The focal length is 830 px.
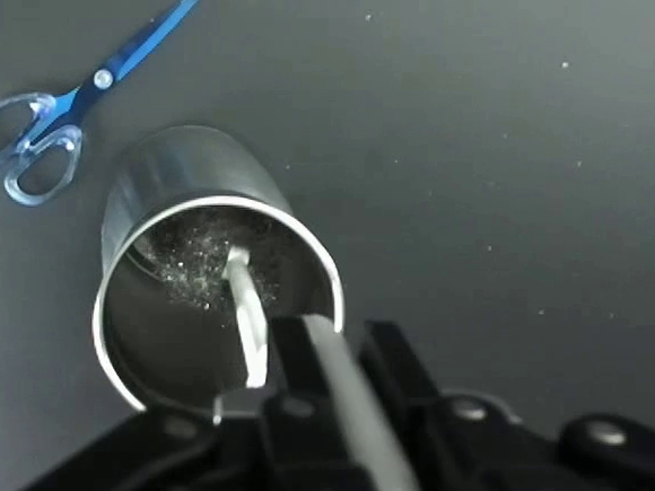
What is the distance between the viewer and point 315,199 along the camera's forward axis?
20.25 inches

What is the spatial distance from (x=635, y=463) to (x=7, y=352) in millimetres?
446

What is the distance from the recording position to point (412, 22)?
1.649 ft

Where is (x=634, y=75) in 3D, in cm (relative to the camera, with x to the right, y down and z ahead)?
(17.9, -10.1, 53.7)

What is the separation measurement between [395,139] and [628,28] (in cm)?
14.8

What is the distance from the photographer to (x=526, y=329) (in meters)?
0.561

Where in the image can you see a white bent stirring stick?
(250, 319)

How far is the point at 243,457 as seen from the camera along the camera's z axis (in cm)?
12.1

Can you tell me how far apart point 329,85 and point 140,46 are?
0.370ft

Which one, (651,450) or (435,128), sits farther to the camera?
(435,128)

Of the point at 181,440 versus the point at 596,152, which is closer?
the point at 181,440

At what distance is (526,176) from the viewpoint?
538 millimetres

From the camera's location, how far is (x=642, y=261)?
56.6cm

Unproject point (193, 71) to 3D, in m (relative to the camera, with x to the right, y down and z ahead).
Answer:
(-0.079, -0.102, 0.482)

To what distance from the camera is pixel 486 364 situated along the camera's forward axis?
22.06 inches

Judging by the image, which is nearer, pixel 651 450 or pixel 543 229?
pixel 651 450

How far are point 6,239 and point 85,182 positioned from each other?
0.060 m

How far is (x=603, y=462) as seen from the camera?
123 millimetres
